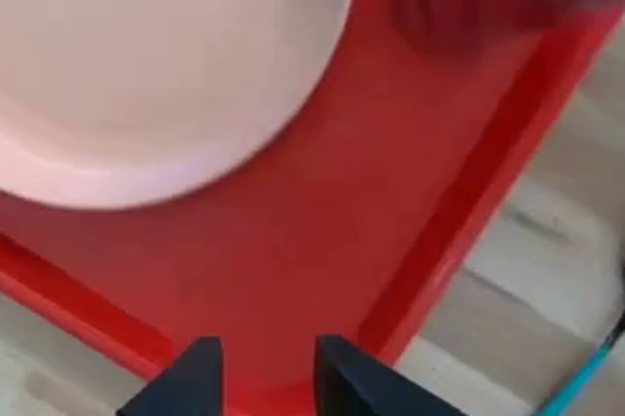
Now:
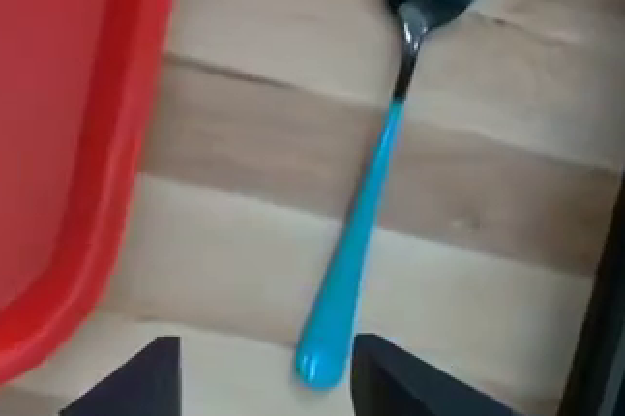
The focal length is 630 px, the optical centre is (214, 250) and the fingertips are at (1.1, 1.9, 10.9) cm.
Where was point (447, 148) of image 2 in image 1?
out of view
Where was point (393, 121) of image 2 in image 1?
[600, 355]
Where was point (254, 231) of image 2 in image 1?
[470, 393]
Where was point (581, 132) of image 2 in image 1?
out of view
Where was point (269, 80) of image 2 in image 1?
[521, 300]
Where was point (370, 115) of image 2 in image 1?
[585, 345]
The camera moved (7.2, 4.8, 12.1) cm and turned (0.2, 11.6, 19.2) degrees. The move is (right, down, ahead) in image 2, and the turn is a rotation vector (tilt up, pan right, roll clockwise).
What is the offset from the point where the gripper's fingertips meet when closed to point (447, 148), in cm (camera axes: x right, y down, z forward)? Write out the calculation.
In image 1: out of view, so can't triangulate
Depth by eye ≈ 24.9 cm
Right of the camera = (x - centre x) * depth / focal length = (447 - 214) * 24.9 / 630 = 9.2 cm
Down from the camera = (y - centre y) * depth / focal length = (148 - 250) * 24.9 / 630 = -4.0 cm
From the fingertips = (right, down, depth) - fingertips = (9.2, -4.0, 24.9) - (1.1, 1.9, 10.9) = (8.1, -5.9, 14.0) cm
Between the fingers? no
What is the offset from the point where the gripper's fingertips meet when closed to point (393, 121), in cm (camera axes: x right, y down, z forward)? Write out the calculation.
In image 1: (600, 355)
Lens distortion: small
Without the rotation = (600, 355) rotated by (-0.2, -11.6, -19.2) degrees = (456, 247)
Disparity in y = 247 - 121 = 126 px
Pixels from centre = 247 - 250 = -3 px
Depth = (focal length * move down - pixels from centre * move ahead) / disparity = (630 * 4.8 - (-3) * 12.1) / 126 = (3024 - (-36.3)) / 126 = 3060.3 / 126 = 24.3 cm
Right of the camera = (x - centre x) * depth / focal length = (393 - 214) * 24.3 / 630 = 6.9 cm
Down from the camera = (y - centre y) * depth / focal length = (121 - 250) * 24.3 / 630 = -5.0 cm
From the fingertips = (right, down, depth) - fingertips = (6.9, -5.0, 24.3) - (1.1, 1.9, 10.9) = (5.8, -6.9, 13.4) cm
Between the fingers? no
